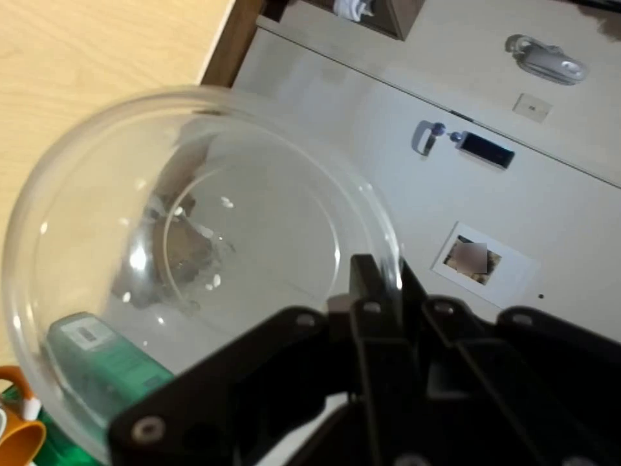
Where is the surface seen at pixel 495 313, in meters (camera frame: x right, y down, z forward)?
(0.712, 0.311, 1.861)

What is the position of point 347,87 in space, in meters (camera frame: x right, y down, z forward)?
(0.149, -0.598, 1.965)

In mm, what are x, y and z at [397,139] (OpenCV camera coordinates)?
(345, -373, 1911)

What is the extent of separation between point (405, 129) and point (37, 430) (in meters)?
1.67

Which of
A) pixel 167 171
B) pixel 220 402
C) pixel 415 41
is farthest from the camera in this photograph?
pixel 415 41

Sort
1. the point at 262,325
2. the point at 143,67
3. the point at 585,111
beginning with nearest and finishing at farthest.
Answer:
the point at 262,325, the point at 143,67, the point at 585,111

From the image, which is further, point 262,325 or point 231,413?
point 262,325

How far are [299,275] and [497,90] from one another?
1.81 m

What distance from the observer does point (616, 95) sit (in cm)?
166.5

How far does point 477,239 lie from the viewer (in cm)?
185.1

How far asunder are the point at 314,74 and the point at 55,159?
1.96 m

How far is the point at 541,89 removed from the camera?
1.73 m

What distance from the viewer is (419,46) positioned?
1.85 metres

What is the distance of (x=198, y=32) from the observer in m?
0.54

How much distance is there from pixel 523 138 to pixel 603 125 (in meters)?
0.25

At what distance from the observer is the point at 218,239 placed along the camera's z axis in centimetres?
19.4

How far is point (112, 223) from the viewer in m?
0.18

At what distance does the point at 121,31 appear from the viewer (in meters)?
0.45

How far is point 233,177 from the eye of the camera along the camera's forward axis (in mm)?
184

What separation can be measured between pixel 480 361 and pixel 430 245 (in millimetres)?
1864

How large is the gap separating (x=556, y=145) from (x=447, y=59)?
506 millimetres

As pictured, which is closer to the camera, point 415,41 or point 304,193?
point 304,193

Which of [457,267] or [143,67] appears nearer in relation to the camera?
[143,67]
